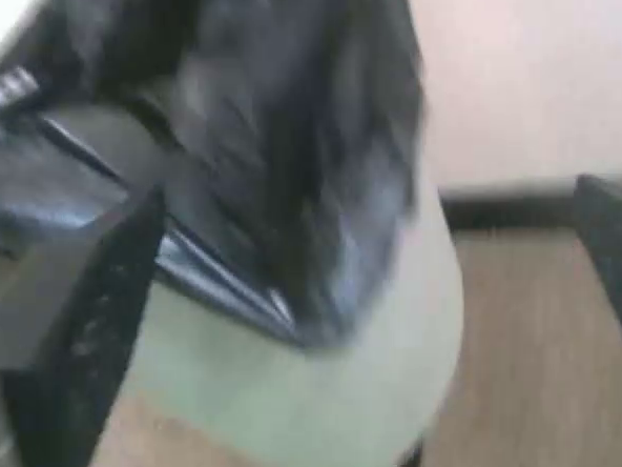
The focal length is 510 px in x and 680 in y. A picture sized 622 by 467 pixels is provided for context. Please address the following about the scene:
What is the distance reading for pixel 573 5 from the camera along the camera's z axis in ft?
1.502

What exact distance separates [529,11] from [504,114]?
0.099 metres

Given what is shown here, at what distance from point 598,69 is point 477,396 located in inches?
10.85

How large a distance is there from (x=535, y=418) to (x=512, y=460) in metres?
0.039

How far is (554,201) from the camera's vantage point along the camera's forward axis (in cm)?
57.9

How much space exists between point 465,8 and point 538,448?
0.327m

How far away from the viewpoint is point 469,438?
521 millimetres

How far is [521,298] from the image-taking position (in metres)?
0.576

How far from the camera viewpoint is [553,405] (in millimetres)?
495

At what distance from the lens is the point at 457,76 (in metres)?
0.549

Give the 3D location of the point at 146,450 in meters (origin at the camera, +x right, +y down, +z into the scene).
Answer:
(-0.225, 0.222, 0.718)

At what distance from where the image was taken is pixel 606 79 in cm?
48.3

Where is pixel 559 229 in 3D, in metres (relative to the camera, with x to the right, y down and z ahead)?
(0.288, -0.004, 0.583)

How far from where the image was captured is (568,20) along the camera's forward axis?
18.37 inches

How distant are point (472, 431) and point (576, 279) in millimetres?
170

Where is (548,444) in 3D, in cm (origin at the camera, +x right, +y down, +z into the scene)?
(22.3, 14.7, 48.0)

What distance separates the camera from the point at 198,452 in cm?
67.4
